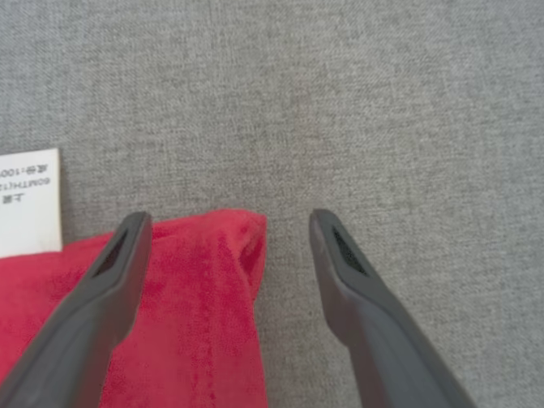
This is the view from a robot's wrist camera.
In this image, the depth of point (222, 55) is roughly 12.0 cm.
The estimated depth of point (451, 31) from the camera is 12.5 cm.
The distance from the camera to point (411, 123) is 12.0 cm.
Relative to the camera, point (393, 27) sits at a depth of 12.4 cm.
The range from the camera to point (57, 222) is 11.0 cm.
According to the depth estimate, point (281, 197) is 11.6 cm from the camera.
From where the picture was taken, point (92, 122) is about 11.6 cm away.
